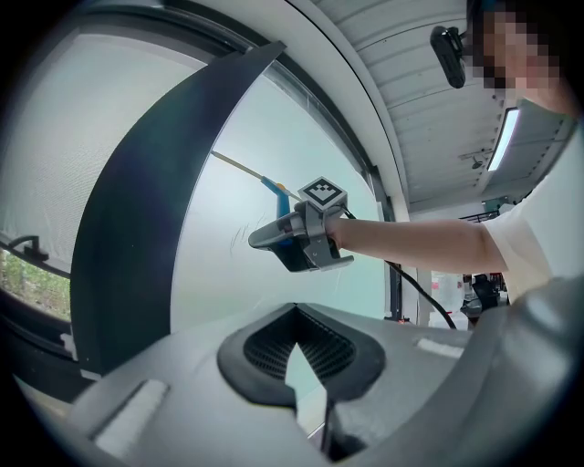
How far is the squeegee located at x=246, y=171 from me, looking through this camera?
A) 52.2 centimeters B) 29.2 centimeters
B
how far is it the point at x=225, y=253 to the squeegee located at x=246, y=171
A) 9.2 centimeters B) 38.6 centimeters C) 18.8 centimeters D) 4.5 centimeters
C
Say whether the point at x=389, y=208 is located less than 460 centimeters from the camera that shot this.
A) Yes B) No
A
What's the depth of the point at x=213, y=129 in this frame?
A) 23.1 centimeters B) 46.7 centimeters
A
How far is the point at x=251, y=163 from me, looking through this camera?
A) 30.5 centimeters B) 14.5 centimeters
A
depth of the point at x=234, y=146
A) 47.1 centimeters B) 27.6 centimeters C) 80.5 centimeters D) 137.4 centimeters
B
